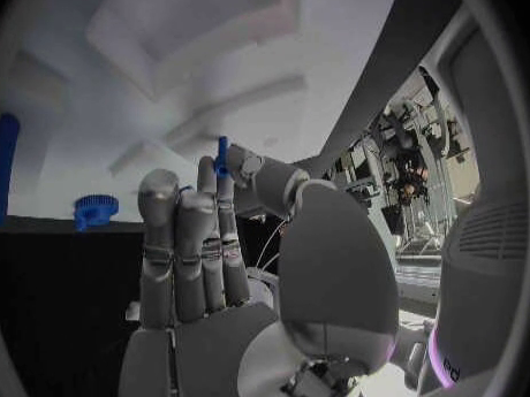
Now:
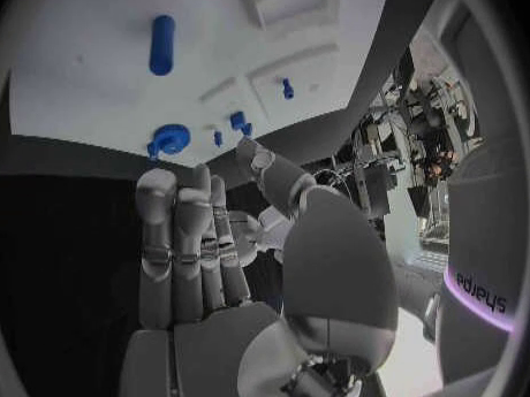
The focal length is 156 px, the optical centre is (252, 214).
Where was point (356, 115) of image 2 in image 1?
[331, 159]
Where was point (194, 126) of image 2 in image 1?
[118, 195]
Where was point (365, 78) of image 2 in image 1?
[346, 122]
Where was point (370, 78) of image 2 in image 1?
[352, 121]
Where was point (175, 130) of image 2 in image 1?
[97, 203]
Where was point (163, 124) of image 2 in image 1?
[80, 199]
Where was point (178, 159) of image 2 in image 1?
[117, 219]
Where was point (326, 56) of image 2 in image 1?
[286, 98]
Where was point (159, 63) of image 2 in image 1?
moved
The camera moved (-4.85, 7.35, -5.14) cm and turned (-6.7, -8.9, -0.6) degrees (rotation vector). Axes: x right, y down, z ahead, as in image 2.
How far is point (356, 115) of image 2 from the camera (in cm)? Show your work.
Match in image 1: (331, 159)
Lens distortion: too large to triangulate
Depth by eye ≈ 30.5 cm
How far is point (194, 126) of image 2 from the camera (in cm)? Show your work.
Match in image 1: (118, 195)
Lens distortion: too large to triangulate
Depth by eye ≈ 22.3 cm
